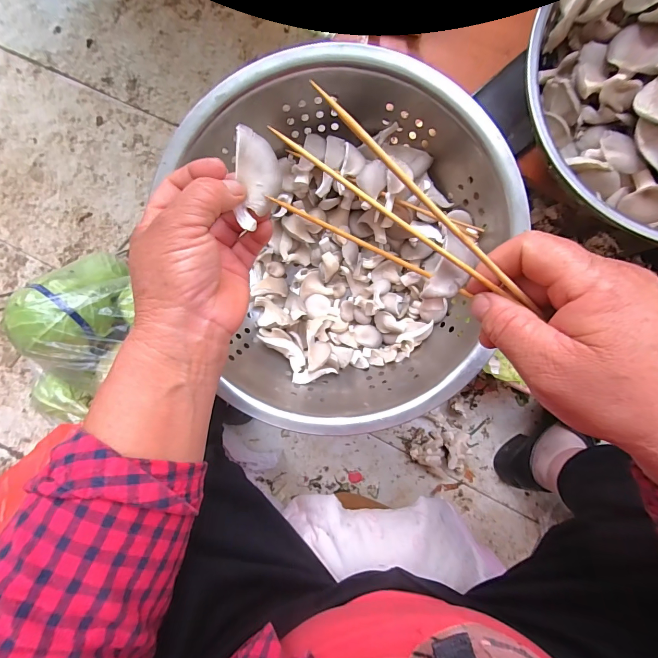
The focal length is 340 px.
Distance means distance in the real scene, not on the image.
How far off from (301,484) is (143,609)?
0.500m

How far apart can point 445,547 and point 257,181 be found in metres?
0.487

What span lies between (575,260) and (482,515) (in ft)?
2.066

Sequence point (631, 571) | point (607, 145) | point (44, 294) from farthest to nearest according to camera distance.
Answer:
point (44, 294) → point (607, 145) → point (631, 571)

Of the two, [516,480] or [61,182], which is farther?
[61,182]

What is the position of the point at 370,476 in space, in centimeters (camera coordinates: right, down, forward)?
(8.0, 28.6, 66.2)

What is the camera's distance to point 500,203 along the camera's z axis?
33.0 centimetres

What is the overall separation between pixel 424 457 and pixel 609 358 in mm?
530

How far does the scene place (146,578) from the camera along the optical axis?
193mm

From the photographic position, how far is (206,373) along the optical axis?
21.6 centimetres

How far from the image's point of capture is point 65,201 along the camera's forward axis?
2.428 feet

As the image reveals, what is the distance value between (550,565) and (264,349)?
0.374 meters

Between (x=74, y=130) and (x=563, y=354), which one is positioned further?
(x=74, y=130)

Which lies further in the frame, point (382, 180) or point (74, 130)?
point (74, 130)

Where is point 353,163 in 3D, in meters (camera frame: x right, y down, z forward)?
(0.026, -0.172, 0.356)

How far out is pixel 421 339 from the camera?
0.401m

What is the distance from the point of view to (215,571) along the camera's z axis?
0.278m

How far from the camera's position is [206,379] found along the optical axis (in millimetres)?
217

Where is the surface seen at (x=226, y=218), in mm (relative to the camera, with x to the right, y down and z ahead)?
(-77, -84, 257)

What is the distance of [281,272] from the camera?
0.439 metres

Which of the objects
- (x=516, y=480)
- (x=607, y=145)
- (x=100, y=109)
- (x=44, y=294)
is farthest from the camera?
(x=100, y=109)

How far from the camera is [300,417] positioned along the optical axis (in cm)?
35.0
